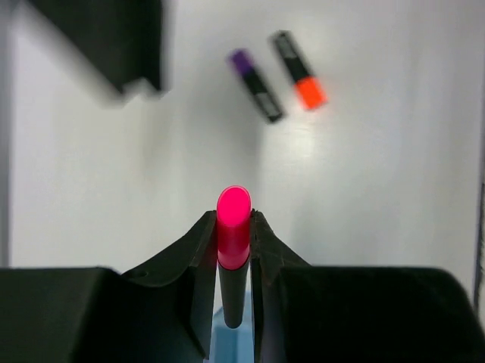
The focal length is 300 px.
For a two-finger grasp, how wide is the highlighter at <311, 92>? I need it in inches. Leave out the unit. 1.0
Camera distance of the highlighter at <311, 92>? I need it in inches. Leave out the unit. 14.3
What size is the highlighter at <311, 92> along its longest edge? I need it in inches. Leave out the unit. 4.3
